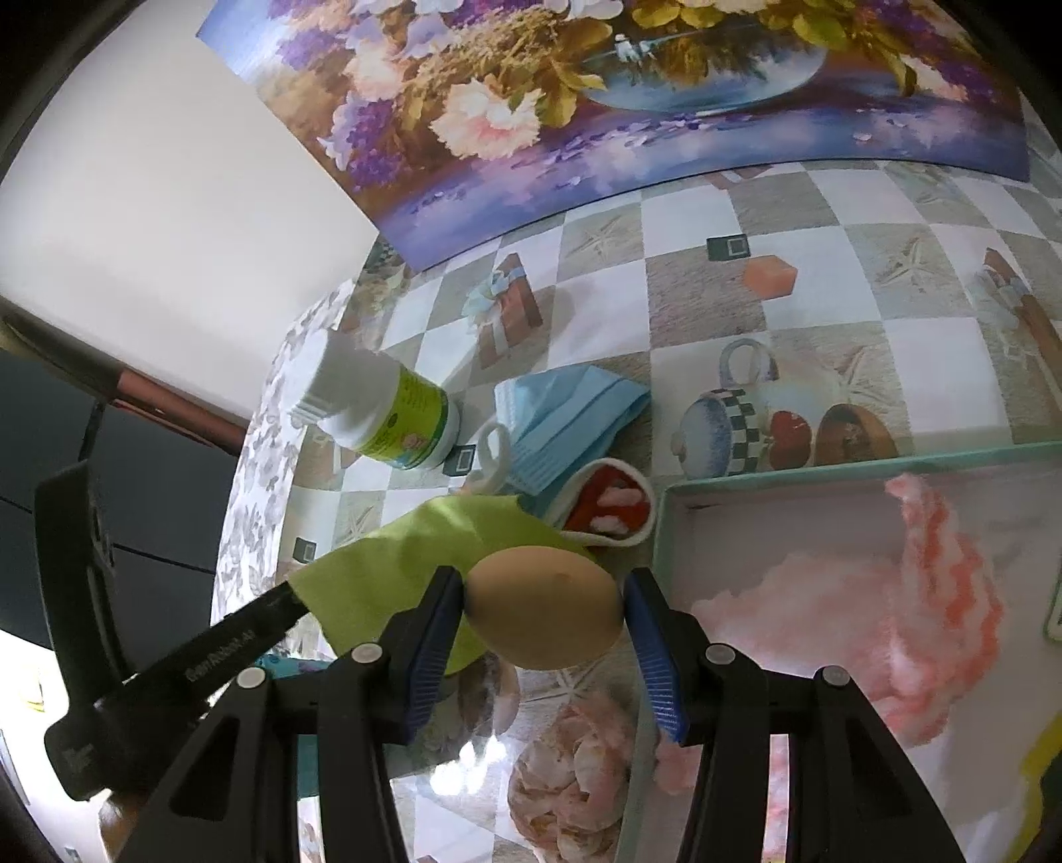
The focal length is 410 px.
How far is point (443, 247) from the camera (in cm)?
32.2
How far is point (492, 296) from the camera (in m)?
0.28
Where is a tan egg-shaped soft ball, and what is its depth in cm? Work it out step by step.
Location: (543, 607)
Endpoints: (465, 607), (621, 607)
Span in pixels = 621 - 465 = 156 px
Actual span ≈ 4.5 cm
Depth = focal length * actual span / span in pixels = 410 * 4.5 / 156 = 11.8 cm
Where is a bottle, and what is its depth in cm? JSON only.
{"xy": [378, 409], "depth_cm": 19.8}
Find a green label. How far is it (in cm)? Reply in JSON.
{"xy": [415, 423], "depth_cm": 21.8}
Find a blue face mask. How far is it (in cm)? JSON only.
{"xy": [565, 415], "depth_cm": 16.8}
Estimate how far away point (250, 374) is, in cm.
83.4
